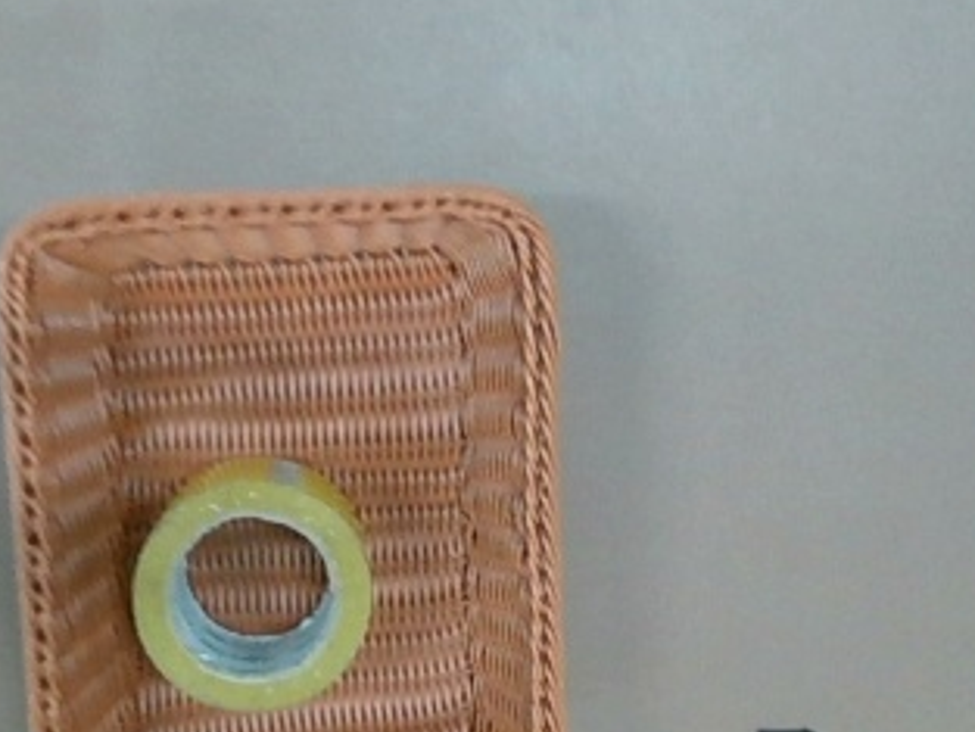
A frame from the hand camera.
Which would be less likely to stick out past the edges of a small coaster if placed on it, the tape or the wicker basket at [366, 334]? the tape
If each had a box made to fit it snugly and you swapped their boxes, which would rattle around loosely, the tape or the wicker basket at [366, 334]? the tape
